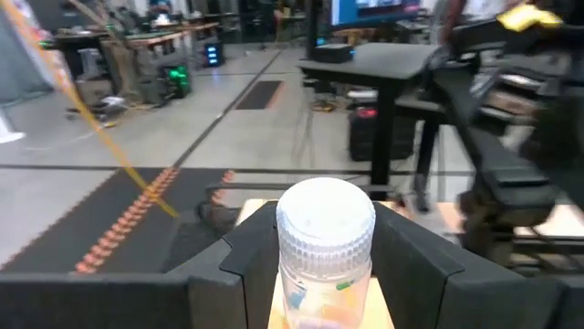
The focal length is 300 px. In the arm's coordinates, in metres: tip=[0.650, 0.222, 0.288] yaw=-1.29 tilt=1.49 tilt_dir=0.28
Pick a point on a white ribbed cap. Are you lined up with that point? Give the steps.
White ribbed cap: pixel (325, 211)
Where the gripper would land if lowered vertically: (321, 219)
Gap right in the image ≈ 0.000 m
Gap up in the image ≈ -0.014 m, ignoring height (the point only appears above the landing spot because of the viewpoint)
Image right, in the arm's axes = (cos(yaw), sin(yaw)) = (cos(-1.29), sin(-1.29)) = (0.277, -0.961)
Image up, in the arm's axes = (-sin(yaw), cos(yaw)) = (0.961, 0.277)
Move = gap right × image right + gap up × image up = 0.000 × (0.277, -0.961) + (-0.014) × (0.961, 0.277) = (-0.013, -0.004) m
Target = tip + move = (0.650, 0.222) + (-0.013, -0.004) = (0.637, 0.218) m
Length of the move = √((-0.013)² + (-0.004)²) = 0.014 m
Lined up (within 0.02 m)? 0.014 < 0.02, so yes
